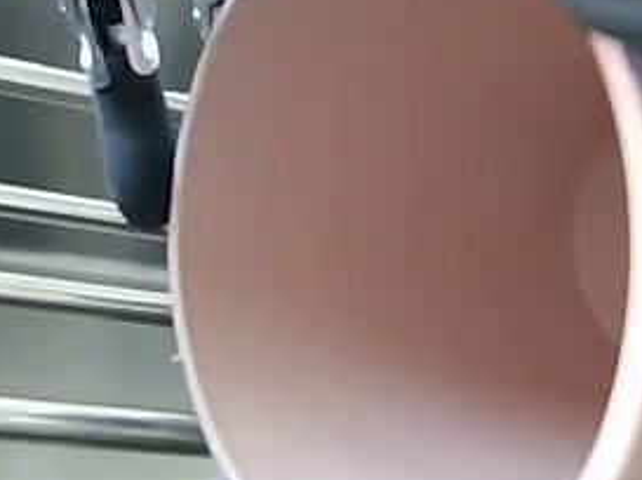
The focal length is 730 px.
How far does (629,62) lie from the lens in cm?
5.4

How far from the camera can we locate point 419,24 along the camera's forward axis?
0.117 metres

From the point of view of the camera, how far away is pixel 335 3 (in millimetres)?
112

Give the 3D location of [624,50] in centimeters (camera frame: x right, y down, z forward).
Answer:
(2.2, -1.4, 5.3)

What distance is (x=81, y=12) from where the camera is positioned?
0.432ft

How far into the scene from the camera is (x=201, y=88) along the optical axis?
0.370 feet

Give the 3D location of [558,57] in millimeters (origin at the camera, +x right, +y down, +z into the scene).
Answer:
(41, -31, 124)

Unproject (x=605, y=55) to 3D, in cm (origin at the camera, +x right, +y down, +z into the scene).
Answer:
(2.2, -1.4, 5.6)

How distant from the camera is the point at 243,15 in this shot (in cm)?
11.1

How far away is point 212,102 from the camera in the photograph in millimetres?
114

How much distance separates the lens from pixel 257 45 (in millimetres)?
113

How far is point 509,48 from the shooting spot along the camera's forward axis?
122 millimetres
